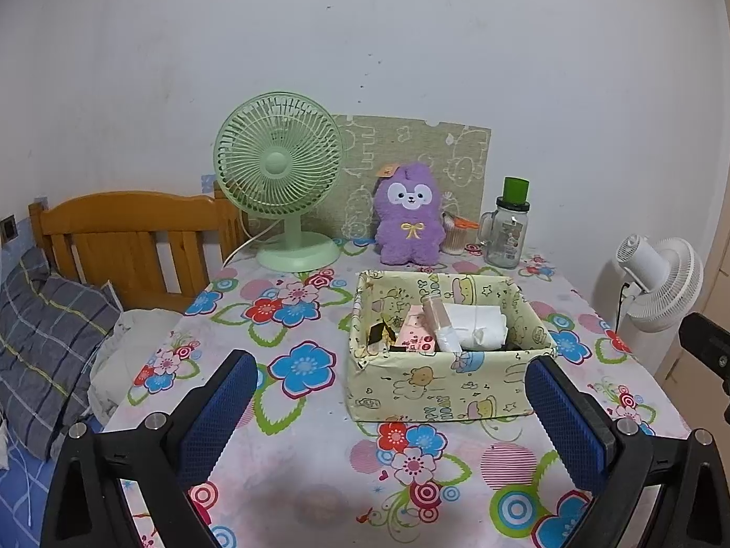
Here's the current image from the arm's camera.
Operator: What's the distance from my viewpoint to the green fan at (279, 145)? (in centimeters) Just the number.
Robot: 45.4
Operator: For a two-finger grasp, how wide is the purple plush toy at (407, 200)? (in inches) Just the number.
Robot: 4.9
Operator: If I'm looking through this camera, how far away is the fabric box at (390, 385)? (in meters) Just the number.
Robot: 0.265
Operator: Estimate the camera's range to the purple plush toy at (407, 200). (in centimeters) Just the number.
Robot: 63.6
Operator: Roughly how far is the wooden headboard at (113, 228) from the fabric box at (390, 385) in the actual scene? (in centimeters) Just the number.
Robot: 90.4
